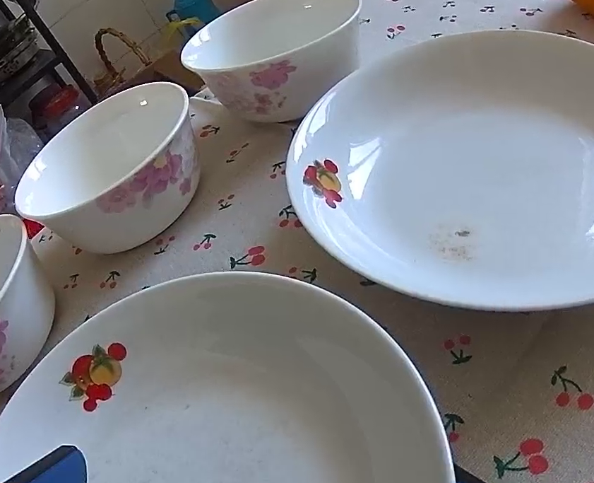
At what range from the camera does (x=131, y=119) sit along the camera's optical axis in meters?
0.304

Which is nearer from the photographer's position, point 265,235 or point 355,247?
point 355,247

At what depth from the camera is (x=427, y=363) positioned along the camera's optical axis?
179 mm

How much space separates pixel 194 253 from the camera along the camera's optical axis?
258mm

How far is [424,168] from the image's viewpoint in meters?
0.242

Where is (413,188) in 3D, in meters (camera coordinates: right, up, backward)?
(0.052, 0.025, -0.234)

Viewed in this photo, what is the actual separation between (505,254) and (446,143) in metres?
0.079

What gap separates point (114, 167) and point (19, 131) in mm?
982

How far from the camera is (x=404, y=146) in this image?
10.03 inches

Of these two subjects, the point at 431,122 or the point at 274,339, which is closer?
the point at 274,339

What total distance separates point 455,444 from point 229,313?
0.084 metres

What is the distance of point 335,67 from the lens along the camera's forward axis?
0.276m

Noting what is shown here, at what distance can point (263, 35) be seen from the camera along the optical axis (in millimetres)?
332

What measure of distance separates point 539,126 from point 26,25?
1488 millimetres

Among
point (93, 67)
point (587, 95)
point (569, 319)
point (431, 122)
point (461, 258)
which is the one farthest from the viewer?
point (93, 67)

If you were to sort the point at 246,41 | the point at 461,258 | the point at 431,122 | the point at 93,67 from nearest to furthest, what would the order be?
1. the point at 461,258
2. the point at 431,122
3. the point at 246,41
4. the point at 93,67

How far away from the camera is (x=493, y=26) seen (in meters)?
0.321

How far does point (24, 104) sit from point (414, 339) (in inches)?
62.39

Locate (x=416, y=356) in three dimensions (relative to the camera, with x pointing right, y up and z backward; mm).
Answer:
(43, -40, -182)

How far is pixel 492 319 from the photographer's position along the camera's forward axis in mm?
181

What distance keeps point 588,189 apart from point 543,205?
0.080 ft

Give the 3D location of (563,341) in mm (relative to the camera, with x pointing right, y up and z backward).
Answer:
(94, -31, -165)

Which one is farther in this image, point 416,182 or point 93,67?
point 93,67
